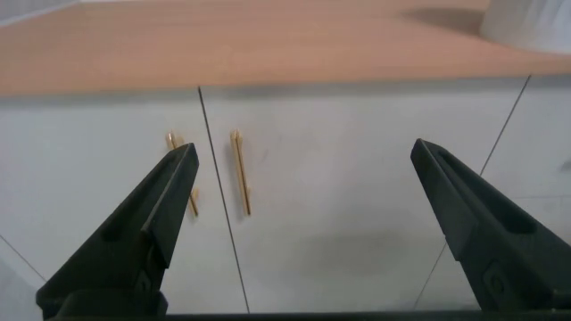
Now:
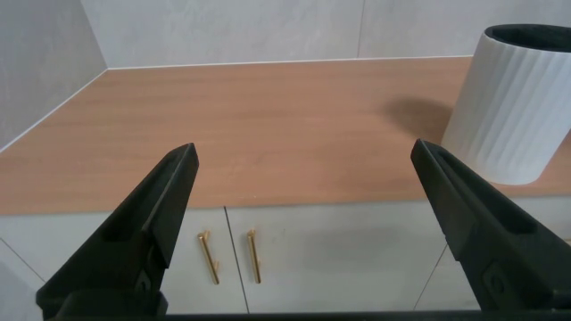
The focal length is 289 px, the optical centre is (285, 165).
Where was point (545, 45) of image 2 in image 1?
out of view
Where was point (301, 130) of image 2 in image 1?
[301, 31]
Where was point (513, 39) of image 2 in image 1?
out of view
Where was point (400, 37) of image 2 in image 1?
out of view
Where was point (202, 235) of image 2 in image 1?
[171, 136]
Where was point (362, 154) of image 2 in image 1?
[380, 43]
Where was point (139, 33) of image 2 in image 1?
out of view
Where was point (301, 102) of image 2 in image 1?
[301, 17]
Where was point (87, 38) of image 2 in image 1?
out of view
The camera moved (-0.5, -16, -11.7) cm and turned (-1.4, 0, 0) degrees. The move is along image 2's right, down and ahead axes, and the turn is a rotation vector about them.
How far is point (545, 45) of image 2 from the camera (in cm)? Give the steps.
Match in image 1: out of view, so can't triangulate
Estimated depth ≈ 37.8 cm
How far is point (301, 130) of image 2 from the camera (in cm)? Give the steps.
Match in image 1: (301, 31)
Lens distortion: small
Without the rotation = (301, 31) rotated by (1.4, 0, 0) degrees = (301, 22)
Shift in y = 22 - 130 = -108 px
Pixels from centre = 22 - 165 = -143 px
Depth = (focal length · move down - pixels from centre · move ahead) / shift = (289 · (-16) - (-143) · (-11.7)) / (-108) = (-4624 - 1673.1) / (-108) = -6297.1 / (-108) = 58.3 cm
